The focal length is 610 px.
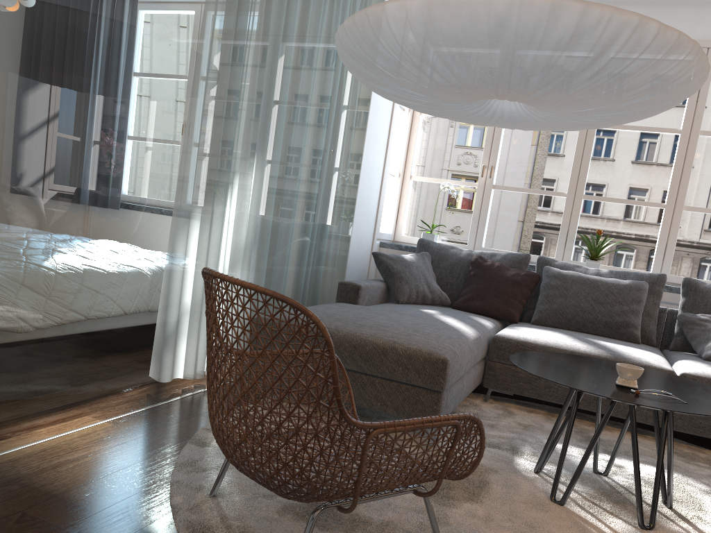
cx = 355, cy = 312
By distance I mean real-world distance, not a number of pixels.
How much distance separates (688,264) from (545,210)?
13376 millimetres

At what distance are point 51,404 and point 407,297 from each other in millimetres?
2404

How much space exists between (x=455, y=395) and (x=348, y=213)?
183cm

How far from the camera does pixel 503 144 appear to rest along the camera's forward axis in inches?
2338

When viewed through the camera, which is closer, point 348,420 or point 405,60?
point 348,420

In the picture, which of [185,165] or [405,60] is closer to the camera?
[405,60]

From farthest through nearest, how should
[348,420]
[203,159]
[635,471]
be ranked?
[203,159]
[635,471]
[348,420]

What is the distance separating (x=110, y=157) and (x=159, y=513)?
1231mm

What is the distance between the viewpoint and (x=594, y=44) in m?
1.91

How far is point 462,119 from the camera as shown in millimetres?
2856

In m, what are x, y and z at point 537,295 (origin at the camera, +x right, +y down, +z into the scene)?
(1.23, -0.11, 4.16)

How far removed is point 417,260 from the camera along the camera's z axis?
4.26m

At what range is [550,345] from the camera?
3.38 metres

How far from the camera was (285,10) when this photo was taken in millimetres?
3028

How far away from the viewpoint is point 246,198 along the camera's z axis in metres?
3.01

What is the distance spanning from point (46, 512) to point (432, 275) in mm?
3081

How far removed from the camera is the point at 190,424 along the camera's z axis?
98.2 inches

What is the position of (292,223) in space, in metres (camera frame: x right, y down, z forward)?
(-0.36, -0.51, 3.50)

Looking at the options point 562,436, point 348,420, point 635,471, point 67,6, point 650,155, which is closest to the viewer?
point 348,420

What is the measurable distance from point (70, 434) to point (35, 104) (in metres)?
1.13

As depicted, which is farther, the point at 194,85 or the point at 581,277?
the point at 581,277

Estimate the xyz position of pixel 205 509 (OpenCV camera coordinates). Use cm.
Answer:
(-44, 57, 178)

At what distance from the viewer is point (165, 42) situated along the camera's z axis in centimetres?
231
